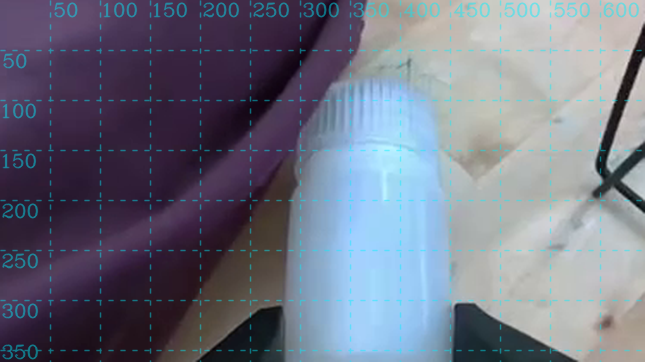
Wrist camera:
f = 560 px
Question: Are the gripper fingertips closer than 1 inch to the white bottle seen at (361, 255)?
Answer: yep

